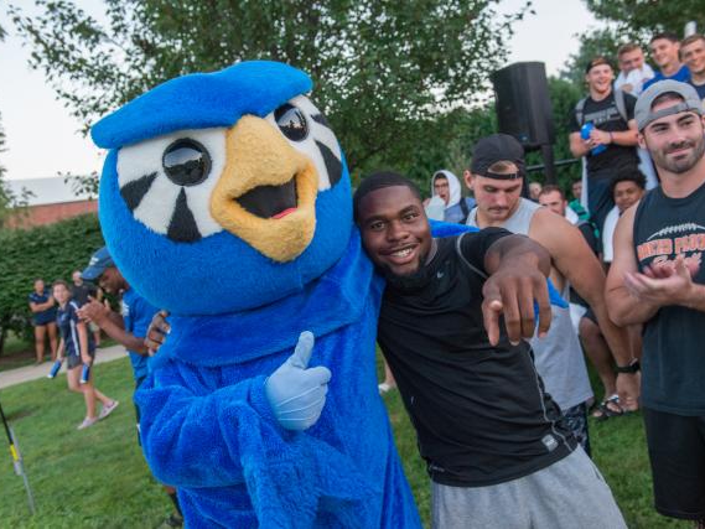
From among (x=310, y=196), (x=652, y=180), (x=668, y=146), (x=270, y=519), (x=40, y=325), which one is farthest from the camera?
(x=40, y=325)

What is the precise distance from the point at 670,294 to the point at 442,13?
5214 mm

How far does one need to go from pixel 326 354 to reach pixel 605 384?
388cm

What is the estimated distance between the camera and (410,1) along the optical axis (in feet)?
19.9

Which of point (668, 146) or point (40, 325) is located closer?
point (668, 146)

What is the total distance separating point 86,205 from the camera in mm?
36362

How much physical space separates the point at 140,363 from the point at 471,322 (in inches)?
110

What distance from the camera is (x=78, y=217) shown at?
15779 millimetres

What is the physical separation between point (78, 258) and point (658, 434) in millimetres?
15296

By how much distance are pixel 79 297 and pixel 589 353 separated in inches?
247

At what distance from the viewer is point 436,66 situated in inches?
266

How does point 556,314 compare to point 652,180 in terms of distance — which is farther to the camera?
point 652,180

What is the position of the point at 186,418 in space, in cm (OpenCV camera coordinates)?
(-42, 39, 158)

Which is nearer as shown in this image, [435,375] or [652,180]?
[435,375]

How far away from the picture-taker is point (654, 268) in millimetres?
2044

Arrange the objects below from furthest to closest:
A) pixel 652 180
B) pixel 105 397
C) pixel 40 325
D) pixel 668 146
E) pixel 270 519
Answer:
pixel 40 325
pixel 105 397
pixel 652 180
pixel 668 146
pixel 270 519

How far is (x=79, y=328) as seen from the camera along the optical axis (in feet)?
24.9

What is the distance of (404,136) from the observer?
7.49 m

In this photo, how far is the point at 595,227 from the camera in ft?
17.3

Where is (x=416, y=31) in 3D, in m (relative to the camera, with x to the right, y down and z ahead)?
(0.66, -2.37, 6.30)

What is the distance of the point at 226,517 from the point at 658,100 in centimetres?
218

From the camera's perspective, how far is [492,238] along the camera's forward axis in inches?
73.6

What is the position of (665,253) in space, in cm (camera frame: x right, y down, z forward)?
(120, -4, 236)
